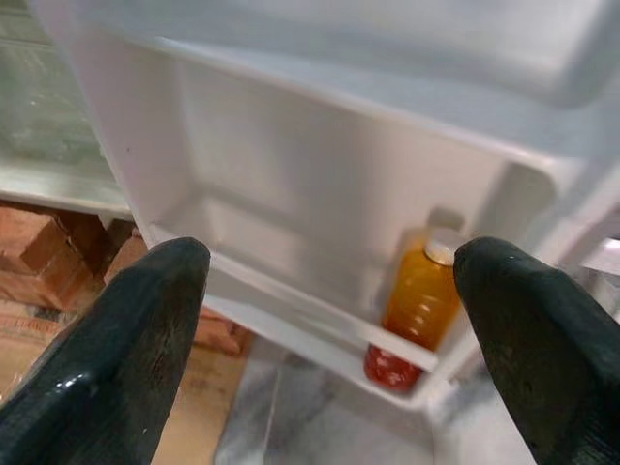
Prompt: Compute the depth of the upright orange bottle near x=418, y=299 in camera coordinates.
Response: about 34.5 cm

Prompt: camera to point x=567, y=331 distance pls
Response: about 6.1 cm

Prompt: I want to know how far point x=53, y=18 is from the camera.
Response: about 26.8 cm

